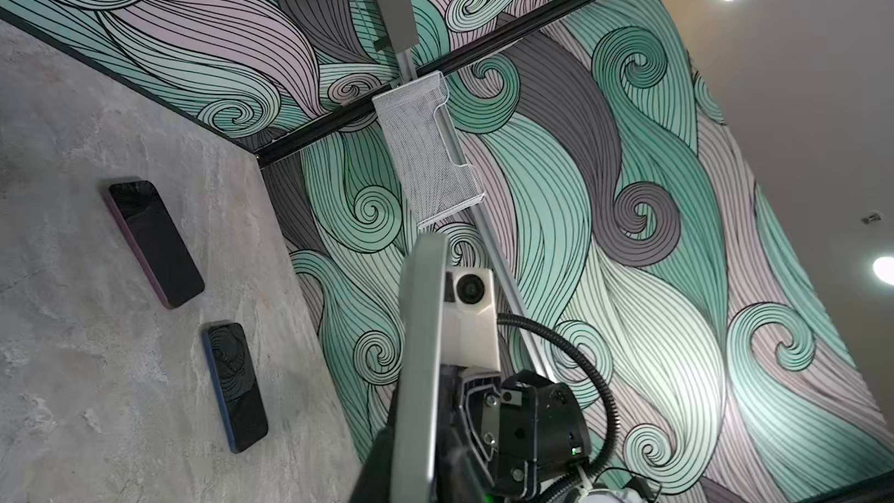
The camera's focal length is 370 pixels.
Width across the phone seen at <134, 203>, please. I need it in cm. Round it.
6 cm.
What's the camera's distance to the phone seen at <134, 203>, in cm? Round it.
43 cm.
